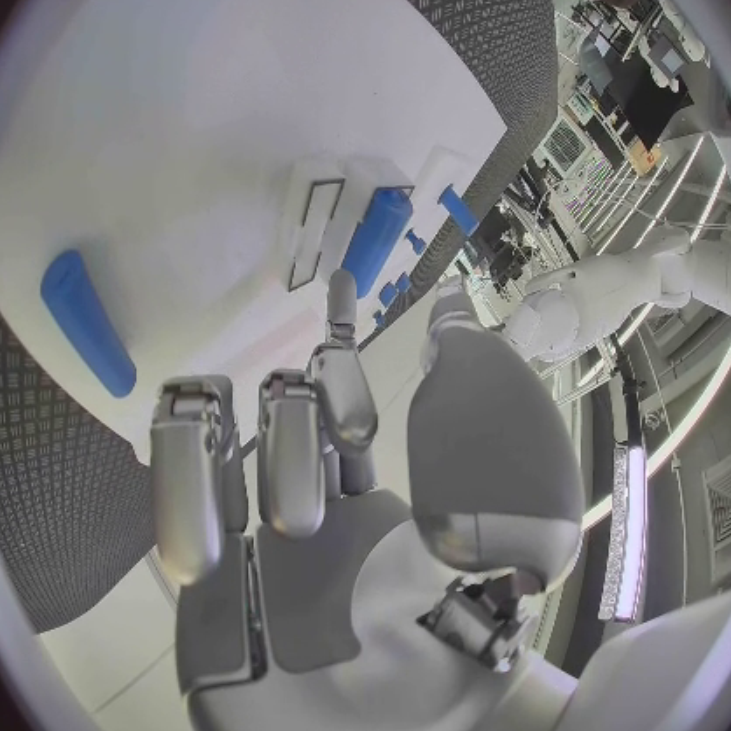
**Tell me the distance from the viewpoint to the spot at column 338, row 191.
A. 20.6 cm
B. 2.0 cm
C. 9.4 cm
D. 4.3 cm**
C. 9.4 cm

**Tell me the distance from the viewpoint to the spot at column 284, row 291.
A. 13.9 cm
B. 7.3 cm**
A. 13.9 cm

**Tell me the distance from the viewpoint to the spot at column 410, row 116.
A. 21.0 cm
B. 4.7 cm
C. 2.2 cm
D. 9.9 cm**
D. 9.9 cm

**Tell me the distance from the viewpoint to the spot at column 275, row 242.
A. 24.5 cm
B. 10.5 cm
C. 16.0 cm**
B. 10.5 cm

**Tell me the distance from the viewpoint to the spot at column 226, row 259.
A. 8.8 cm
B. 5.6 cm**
A. 8.8 cm

